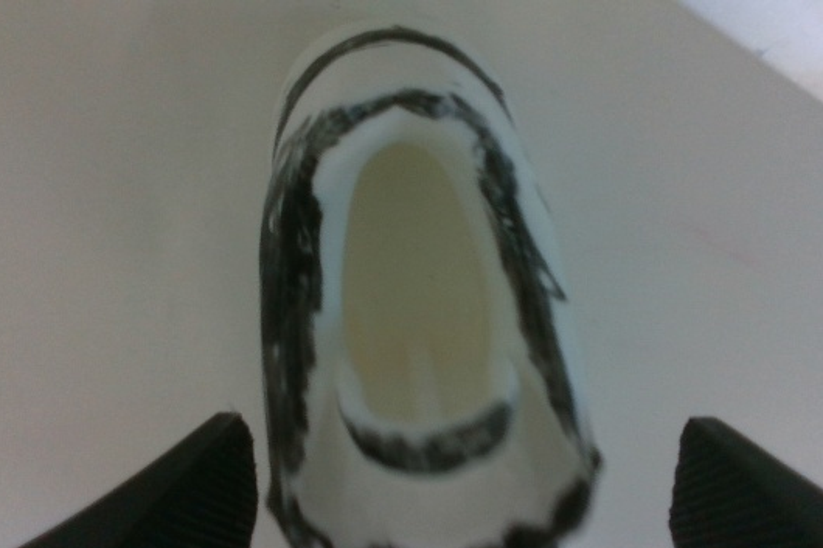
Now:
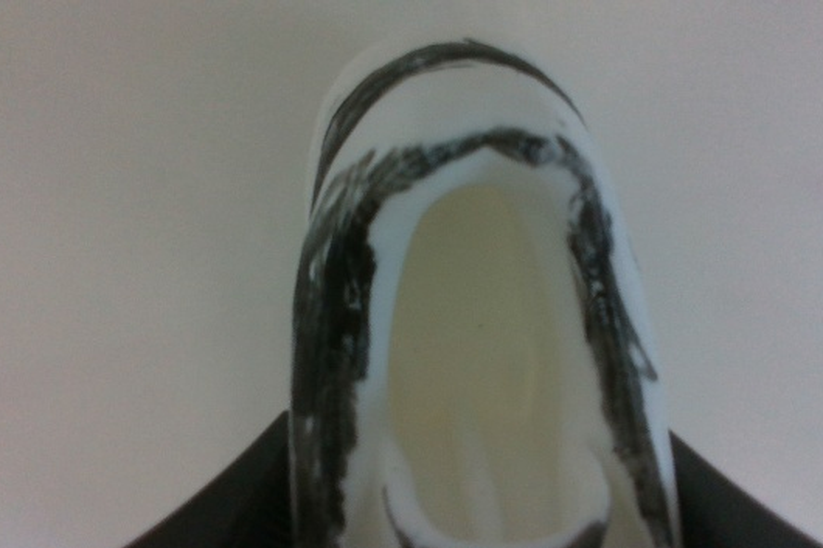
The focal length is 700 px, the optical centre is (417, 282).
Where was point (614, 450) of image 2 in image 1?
on the gripper
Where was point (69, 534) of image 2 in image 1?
out of view
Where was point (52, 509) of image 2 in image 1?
out of view
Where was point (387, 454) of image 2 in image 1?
moved
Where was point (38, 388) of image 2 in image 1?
out of view
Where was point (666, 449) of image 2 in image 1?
on the gripper
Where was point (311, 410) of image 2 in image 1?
on the gripper
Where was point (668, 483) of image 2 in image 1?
on the gripper
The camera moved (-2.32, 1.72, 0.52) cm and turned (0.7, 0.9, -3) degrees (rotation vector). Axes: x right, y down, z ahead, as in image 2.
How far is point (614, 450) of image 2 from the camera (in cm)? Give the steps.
Match in image 1: it moves with the camera, so can't triangulate
Estimated depth: about 8.9 cm
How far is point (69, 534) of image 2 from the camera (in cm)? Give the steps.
Match in image 1: out of view, so can't triangulate
Estimated depth: about 16.9 cm
